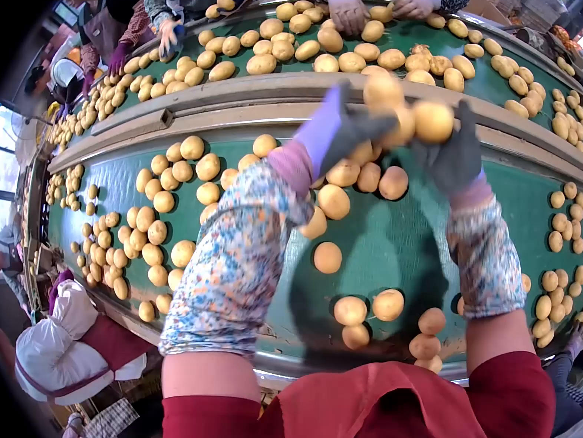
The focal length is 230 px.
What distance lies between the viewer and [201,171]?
47.3 cm

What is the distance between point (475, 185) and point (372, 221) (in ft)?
0.725

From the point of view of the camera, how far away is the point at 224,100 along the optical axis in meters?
0.449

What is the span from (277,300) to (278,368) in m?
0.147

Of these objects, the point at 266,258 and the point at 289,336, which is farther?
the point at 289,336

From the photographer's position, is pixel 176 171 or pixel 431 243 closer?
pixel 431 243

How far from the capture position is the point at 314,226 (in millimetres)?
404

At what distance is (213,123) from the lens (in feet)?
1.554

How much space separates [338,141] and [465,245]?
0.216 m

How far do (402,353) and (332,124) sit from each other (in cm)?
44.8

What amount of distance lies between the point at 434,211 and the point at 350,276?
0.215 m

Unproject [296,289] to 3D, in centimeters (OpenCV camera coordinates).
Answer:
(0.7, 14.1, 44.2)

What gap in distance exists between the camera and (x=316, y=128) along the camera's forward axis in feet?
0.693

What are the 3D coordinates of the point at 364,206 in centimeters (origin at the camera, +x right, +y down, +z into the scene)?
(14.0, -2.4, 42.2)

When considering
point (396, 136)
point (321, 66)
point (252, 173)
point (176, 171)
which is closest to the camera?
point (252, 173)

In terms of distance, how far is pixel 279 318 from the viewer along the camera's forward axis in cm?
44.0

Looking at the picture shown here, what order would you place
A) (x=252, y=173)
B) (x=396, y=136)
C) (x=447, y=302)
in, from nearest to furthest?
(x=252, y=173), (x=396, y=136), (x=447, y=302)

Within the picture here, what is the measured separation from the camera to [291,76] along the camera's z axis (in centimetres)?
39.0

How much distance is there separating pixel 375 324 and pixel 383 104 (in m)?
0.383

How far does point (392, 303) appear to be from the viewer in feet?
1.145

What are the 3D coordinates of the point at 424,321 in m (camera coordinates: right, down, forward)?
(0.243, 0.192, 0.340)

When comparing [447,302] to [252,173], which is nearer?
[252,173]

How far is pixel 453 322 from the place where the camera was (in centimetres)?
35.2
